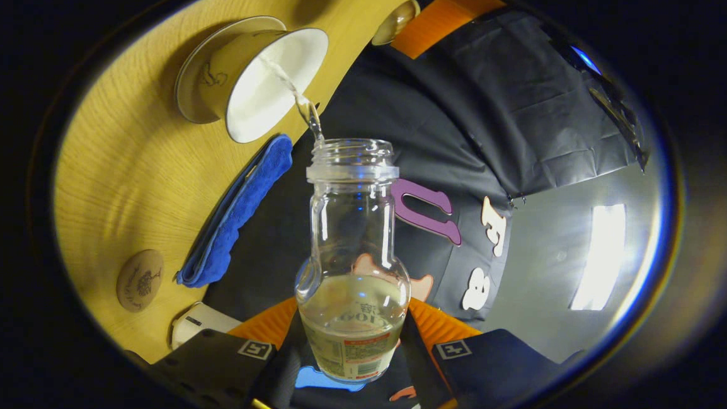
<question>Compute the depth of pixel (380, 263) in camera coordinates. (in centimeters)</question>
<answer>9.2 cm</answer>
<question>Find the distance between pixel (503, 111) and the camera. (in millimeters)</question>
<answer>594 mm</answer>
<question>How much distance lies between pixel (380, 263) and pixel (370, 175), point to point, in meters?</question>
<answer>0.047 m</answer>
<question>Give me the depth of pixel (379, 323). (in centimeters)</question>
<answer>8.3 cm</answer>
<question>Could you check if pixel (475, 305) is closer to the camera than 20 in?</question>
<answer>no</answer>
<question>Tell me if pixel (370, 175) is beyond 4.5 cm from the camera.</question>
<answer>yes</answer>
